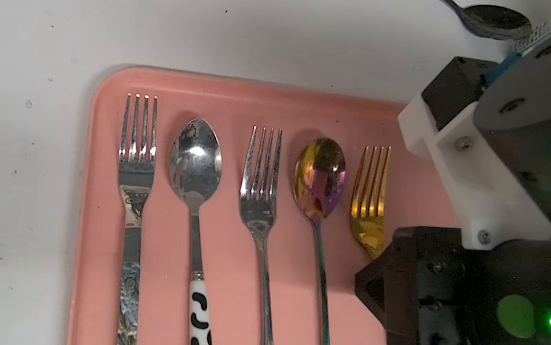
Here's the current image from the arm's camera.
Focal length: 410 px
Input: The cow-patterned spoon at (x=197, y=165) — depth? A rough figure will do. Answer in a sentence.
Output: The image puts the cow-patterned spoon at (x=197, y=165) at a depth of 27 centimetres.
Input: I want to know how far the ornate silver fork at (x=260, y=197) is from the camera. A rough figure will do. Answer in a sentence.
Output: Along the camera's viewing axis, the ornate silver fork at (x=260, y=197) is 30 centimetres out.
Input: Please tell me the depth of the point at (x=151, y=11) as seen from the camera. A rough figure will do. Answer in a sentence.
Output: Along the camera's viewing axis, the point at (x=151, y=11) is 31 centimetres out.
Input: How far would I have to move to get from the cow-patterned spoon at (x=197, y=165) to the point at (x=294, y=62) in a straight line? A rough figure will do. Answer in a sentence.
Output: The cow-patterned spoon at (x=197, y=165) and the point at (x=294, y=62) sit about 13 centimetres from each other.
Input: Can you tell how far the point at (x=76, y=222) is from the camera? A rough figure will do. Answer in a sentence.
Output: The depth of the point at (x=76, y=222) is 24 centimetres.
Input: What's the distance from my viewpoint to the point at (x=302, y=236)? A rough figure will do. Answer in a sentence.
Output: In this image, the depth of the point at (x=302, y=236) is roughly 30 centimetres.
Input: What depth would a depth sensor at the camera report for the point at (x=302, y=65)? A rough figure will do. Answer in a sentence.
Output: The camera is separated from the point at (x=302, y=65) by 35 centimetres.
